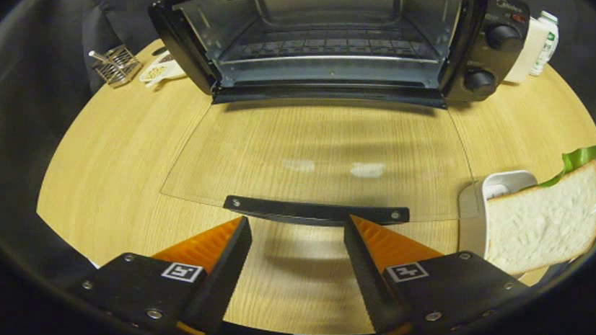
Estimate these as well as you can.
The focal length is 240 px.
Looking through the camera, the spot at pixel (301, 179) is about 25.1 centimeters away.
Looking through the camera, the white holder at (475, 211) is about 16.5 centimeters away.
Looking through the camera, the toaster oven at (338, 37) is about 30.7 centimeters away.
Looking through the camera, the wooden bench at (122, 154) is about 32.8 centimeters away.
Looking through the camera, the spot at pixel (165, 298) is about 6.0 centimeters away.
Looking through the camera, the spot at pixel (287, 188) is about 24.9 centimeters away.
